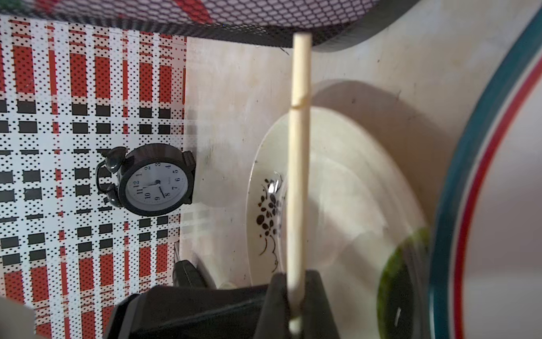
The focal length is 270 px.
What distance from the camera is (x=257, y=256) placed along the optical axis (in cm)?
21.2

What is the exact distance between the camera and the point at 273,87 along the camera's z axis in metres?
0.20

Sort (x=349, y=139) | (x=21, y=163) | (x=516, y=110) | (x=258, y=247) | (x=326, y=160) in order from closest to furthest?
1. (x=516, y=110)
2. (x=349, y=139)
3. (x=326, y=160)
4. (x=258, y=247)
5. (x=21, y=163)

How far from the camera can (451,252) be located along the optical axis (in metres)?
0.07

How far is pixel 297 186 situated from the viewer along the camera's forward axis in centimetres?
7.1

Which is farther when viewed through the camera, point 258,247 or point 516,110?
point 258,247

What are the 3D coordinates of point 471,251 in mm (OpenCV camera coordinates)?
(55, 21, 71)

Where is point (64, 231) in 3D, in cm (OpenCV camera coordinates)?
(-38.3, 10.5, 54.9)

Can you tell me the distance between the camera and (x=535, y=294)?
0.07 metres

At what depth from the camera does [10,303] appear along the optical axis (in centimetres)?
9.7

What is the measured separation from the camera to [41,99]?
0.47 metres

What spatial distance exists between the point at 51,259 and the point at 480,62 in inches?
27.46

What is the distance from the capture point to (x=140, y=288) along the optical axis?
65.2 cm

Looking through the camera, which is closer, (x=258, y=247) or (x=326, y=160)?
(x=326, y=160)

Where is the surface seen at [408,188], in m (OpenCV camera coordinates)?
(0.047, 0.006, 0.088)

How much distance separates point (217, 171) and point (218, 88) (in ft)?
0.32

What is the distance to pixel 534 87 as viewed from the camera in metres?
0.05

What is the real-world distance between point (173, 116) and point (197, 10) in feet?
1.63

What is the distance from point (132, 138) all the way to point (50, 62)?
16.6 centimetres

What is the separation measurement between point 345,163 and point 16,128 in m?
0.57

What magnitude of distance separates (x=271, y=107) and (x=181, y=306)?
13.5 cm

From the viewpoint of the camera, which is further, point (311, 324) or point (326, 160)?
point (326, 160)

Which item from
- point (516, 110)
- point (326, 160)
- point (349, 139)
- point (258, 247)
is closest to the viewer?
point (516, 110)
